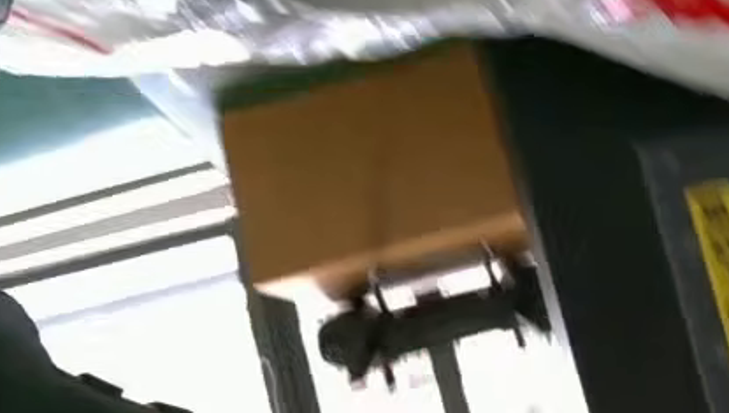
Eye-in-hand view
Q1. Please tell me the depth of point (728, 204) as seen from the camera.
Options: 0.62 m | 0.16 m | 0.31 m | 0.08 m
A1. 0.31 m

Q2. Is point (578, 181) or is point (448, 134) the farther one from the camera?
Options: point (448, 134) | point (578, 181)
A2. point (448, 134)

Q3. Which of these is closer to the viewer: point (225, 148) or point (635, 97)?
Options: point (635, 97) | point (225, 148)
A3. point (635, 97)

